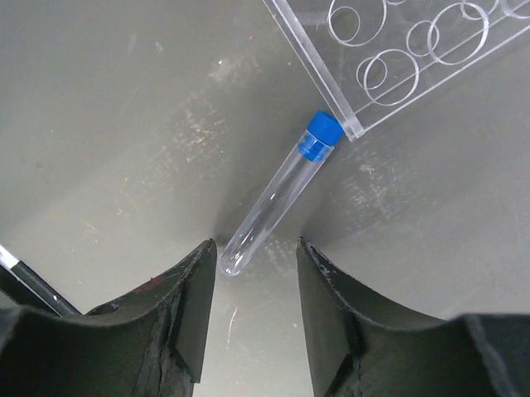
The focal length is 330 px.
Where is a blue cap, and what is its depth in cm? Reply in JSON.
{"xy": [323, 127], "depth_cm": 12.1}
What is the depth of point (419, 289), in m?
0.155
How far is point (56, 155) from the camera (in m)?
0.142
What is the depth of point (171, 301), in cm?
7.9
